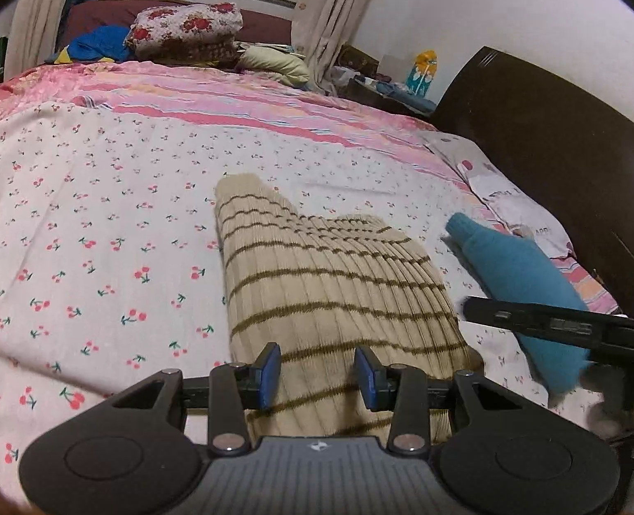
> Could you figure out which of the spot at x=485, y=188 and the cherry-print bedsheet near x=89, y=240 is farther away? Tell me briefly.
That's the spot at x=485, y=188.
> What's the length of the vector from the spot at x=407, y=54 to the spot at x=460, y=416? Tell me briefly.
Roughly 2271 mm.
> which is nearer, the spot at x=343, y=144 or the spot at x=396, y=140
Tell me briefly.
The spot at x=343, y=144, by the look of it.
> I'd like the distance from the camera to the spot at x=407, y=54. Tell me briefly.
Estimated at 1718 mm.
